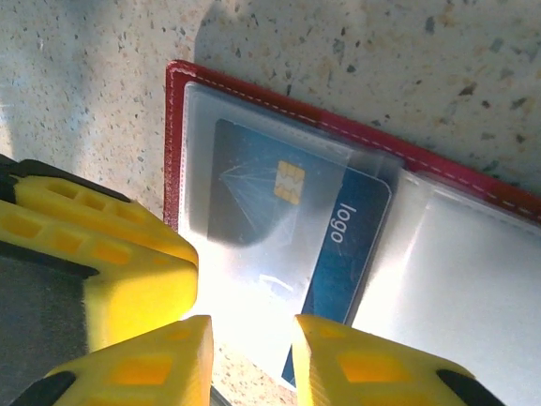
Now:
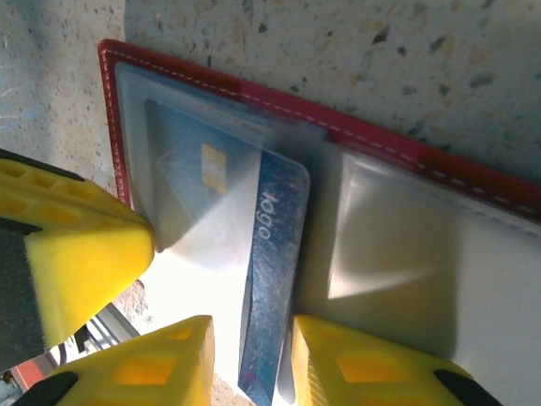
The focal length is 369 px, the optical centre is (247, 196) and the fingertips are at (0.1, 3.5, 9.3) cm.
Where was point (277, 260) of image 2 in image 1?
[347, 261]
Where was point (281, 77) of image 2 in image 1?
[364, 112]
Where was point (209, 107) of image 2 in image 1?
[292, 131]
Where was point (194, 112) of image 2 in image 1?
[274, 134]
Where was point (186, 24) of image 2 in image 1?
[268, 55]
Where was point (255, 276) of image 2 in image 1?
[320, 274]
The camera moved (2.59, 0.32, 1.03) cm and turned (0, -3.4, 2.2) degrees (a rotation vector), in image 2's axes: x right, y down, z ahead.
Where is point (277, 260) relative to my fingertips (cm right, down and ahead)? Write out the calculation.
Same point in image 1: (347, 261)
Lens distortion: small
Corrected for the turn = (347, 261) rotated by (0, 3.4, -2.2) degrees = (373, 258)
Parallax in x = 373 - 277 = 96 px
Pixels from centre = 373 - 247 = 126 px
Depth = (focal length · move right - pixels from centre · move ahead) / parallax = (369 · 2.59 - 126 · 1.03) / 96 = (955.71 - 129.78) / 96 = 825.93 / 96 = 8.6 cm
Right of the camera = (x - centre x) · depth / focal length = (277 - 247) · 8.6 / 369 = 0.7 cm
Down from the camera = (y - centre y) · depth / focal length = (260 - 196) · 8.6 / 369 = 1.5 cm
From the fingertips = (right, down, depth) - fingertips = (0.7, 1.5, 8.6) - (0.1, 3.5, 9.3) = (0.6, -2.0, -0.7) cm
Would closing now pinch that exact spot? no
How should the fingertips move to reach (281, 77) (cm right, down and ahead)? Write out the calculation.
Same point in image 1: (364, 112)
Lens distortion: small
Corrected for the turn = (364, 112) rotated by (0, 3.4, -2.2) degrees = (385, 105)
Parallax in x = 385 - 281 = 104 px
Pixels from centre = 385 - 247 = 138 px
Depth = (focal length · move right - pixels from centre · move ahead) / parallax = (369 · 2.59 - 138 · 1.03) / 104 = (955.71 - 142.14) / 104 = 813.57 / 104 = 7.8 cm
Right of the camera = (x - centre x) · depth / focal length = (281 - 247) · 7.8 / 369 = 0.7 cm
Down from the camera = (y - centre y) · depth / focal length = (77 - 196) · 7.8 / 369 = -2.5 cm
From the fingertips = (right, down, depth) - fingertips = (0.7, -2.5, 7.8) - (0.1, 3.5, 9.3) = (0.6, -6.0, -1.5) cm
Would closing now pinch that exact spot? no
